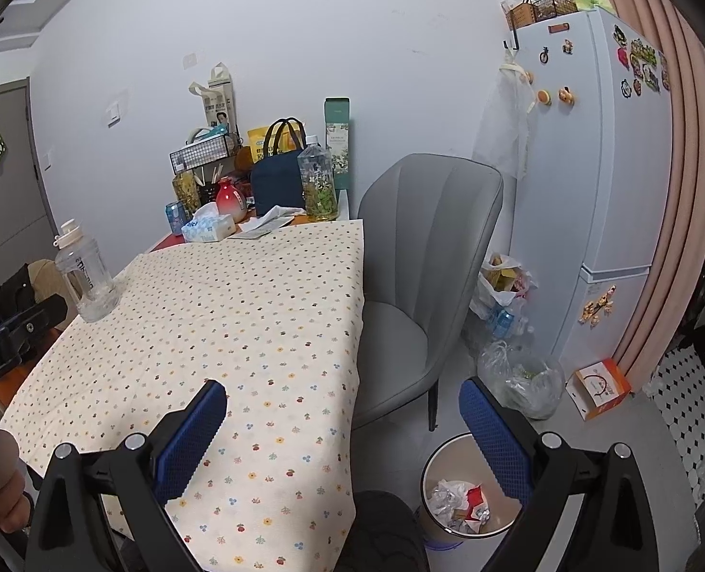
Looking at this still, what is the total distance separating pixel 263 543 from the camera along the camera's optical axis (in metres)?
0.17

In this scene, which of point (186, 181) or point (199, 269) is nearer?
point (199, 269)

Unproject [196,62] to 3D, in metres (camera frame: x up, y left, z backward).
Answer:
(0.935, 0.628, -0.827)

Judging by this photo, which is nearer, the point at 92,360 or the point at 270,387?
the point at 270,387

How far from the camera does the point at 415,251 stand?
81.2 centimetres

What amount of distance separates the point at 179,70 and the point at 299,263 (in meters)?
1.10

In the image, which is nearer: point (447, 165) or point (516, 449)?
point (516, 449)

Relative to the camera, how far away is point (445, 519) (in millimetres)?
543

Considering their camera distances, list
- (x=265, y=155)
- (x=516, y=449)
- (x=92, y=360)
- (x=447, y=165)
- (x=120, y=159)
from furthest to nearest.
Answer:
(x=120, y=159) > (x=265, y=155) > (x=447, y=165) > (x=92, y=360) > (x=516, y=449)

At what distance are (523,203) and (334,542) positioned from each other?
1279 mm

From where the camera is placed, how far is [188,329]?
16.67 inches

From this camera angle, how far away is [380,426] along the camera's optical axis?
3.358ft

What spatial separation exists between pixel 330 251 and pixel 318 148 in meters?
0.30

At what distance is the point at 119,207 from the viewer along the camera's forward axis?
3.731 ft

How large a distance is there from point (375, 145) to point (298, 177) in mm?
435

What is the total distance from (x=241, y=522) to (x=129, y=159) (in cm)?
152.3

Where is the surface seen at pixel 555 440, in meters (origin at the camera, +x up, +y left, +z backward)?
(-0.044, -0.060, -0.062)

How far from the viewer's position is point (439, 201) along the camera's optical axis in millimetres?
730

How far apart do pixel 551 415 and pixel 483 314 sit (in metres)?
0.52

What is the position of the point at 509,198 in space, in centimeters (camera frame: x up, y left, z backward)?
(39.1, -69.4, -112.9)

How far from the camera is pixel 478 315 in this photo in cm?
115.1

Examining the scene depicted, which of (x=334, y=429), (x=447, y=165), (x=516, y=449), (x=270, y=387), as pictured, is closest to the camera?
(x=516, y=449)

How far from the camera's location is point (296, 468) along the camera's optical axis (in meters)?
0.23
